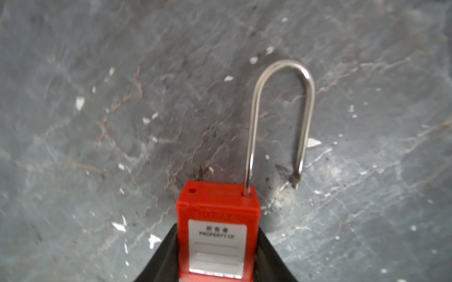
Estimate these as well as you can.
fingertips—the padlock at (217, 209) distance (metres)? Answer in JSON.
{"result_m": 0.034}
